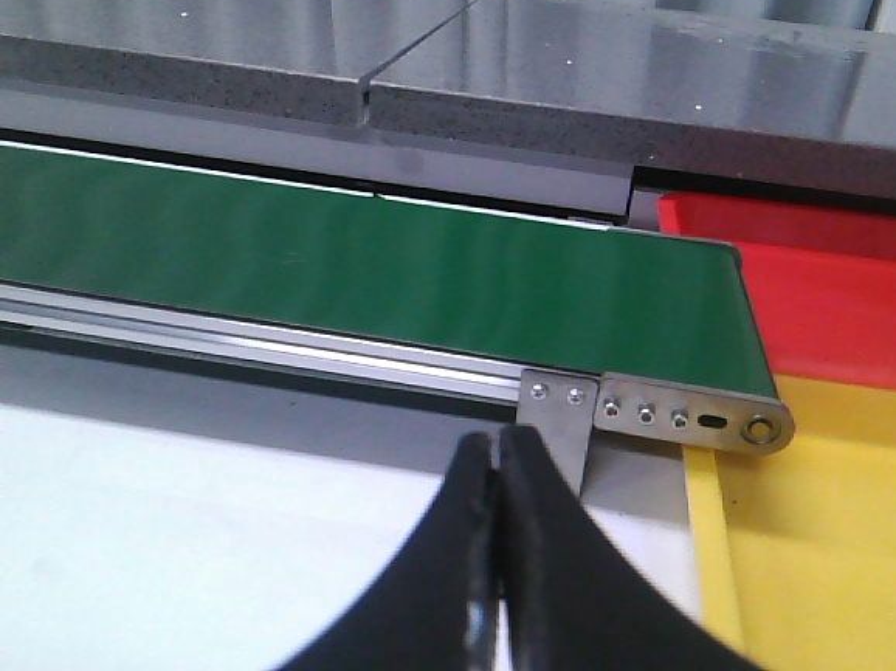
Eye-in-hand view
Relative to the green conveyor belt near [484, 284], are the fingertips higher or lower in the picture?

The fingertips are lower in the picture.

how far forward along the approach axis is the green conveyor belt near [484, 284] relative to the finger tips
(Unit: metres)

Approximately 0.262 metres.

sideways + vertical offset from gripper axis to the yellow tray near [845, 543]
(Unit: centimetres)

Move 15.2 centimetres right and 15.7 centimetres down.

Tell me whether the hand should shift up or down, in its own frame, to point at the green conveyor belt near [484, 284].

It's down in the gripper's frame.

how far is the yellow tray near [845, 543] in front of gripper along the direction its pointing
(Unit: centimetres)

18.1 centimetres forward.

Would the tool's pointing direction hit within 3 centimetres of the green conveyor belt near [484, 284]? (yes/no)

No

